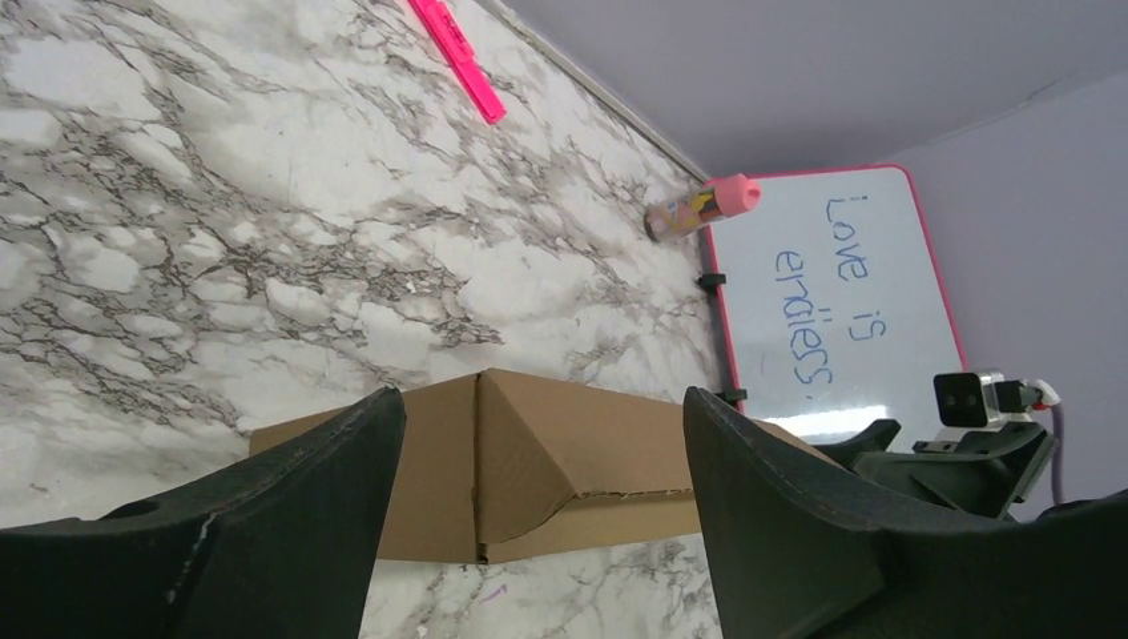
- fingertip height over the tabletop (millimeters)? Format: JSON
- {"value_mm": 225}
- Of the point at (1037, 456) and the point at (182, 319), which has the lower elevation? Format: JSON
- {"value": "point at (182, 319)"}
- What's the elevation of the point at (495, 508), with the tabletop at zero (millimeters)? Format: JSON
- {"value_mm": 192}
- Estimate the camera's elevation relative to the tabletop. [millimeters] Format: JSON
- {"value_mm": 326}
